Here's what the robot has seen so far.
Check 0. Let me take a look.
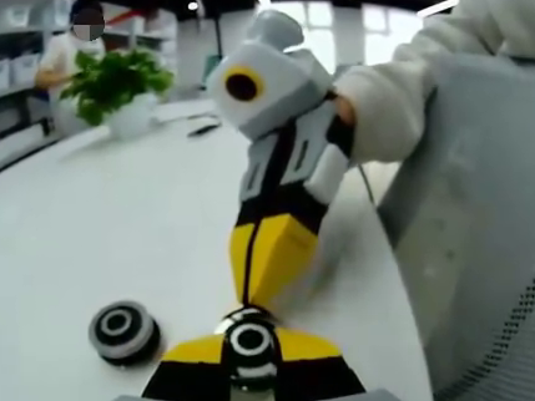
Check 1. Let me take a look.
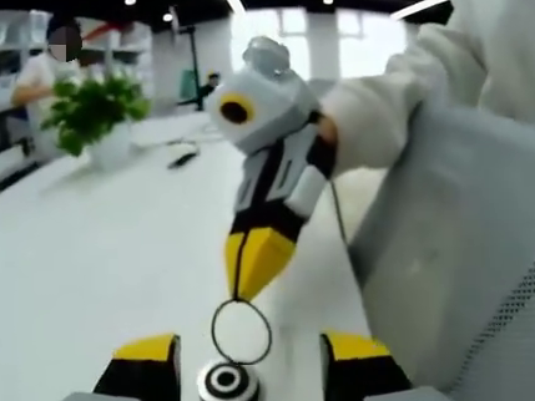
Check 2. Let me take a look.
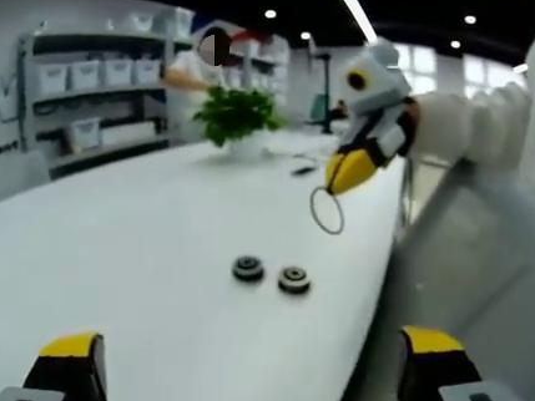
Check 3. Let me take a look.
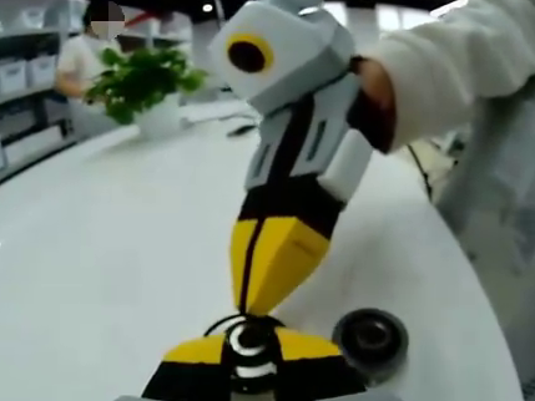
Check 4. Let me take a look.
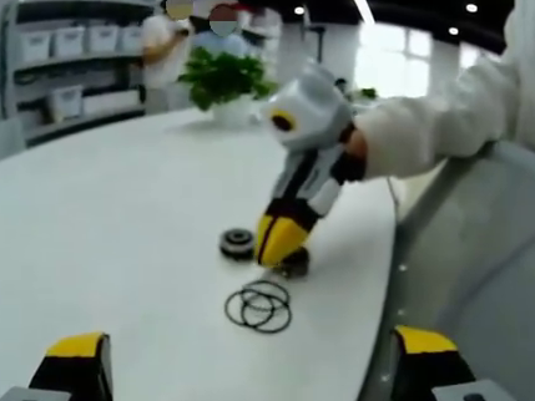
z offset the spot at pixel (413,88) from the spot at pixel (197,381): 3992mm
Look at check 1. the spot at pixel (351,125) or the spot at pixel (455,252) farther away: the spot at pixel (351,125)
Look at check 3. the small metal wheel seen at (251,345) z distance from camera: 115mm
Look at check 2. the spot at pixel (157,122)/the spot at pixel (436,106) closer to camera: the spot at pixel (436,106)
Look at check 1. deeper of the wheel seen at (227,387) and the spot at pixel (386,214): the spot at pixel (386,214)
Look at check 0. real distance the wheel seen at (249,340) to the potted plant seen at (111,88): 754mm
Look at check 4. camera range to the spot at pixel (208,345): 180mm
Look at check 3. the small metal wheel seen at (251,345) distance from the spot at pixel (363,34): 5449mm
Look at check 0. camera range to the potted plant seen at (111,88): 606mm
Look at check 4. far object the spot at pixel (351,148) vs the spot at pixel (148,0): the spot at pixel (148,0)
